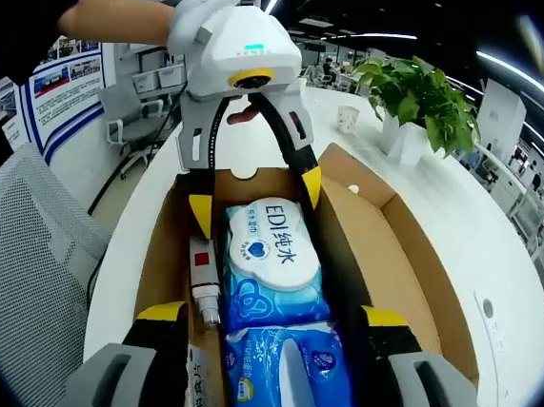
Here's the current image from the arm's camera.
Looking at point column 394, row 183 and point column 264, row 260, the camera sits closer to point column 264, row 260.
The actual distance between point column 262, row 282 and point column 173, row 263 is close to 9.1 cm.
Looking through the camera, point column 262, row 282 is about 14.5 cm away.
Relative to the camera, point column 180, row 83 sits at a depth of 167.0 cm.
Relative to the camera, point column 180, row 282 sits at a depth of 17.8 cm.
Relative to point column 253, row 67, point column 173, row 263 is further back by 7.9 cm.
In the real scene, point column 264, row 260 and point column 253, row 67 are separated by 13.6 cm, point to point.
Point column 180, row 282 and point column 394, row 183 are 44.4 cm apart.
